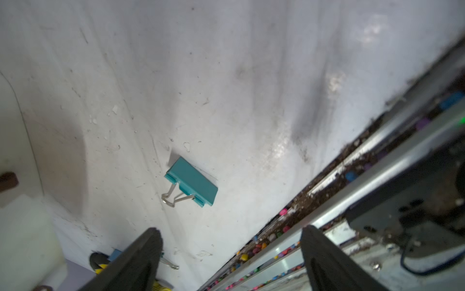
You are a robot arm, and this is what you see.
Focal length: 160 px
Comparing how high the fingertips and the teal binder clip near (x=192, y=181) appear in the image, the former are lower.
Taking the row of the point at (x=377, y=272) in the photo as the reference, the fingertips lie above it.
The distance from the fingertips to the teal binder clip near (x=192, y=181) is 7.2 cm.
